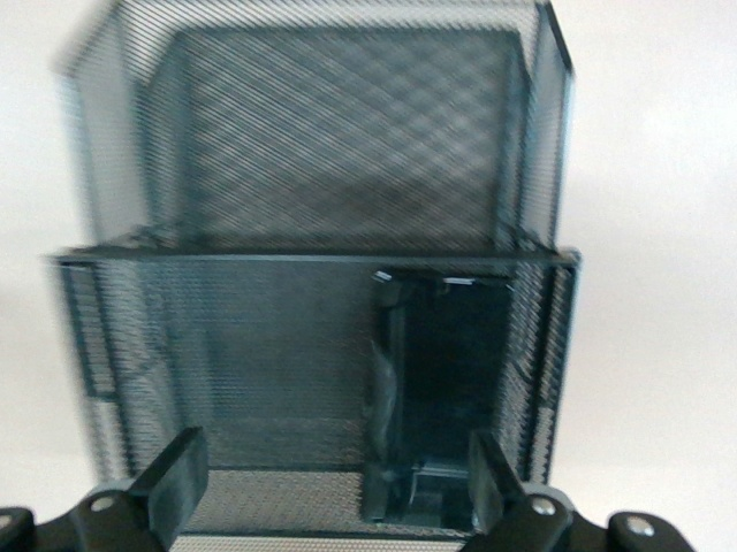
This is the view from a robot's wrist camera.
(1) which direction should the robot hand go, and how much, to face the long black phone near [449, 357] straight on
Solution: Shift 5.3 cm right and 1.0 cm up.
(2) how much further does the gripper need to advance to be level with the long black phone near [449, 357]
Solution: Close to 7.2 cm.
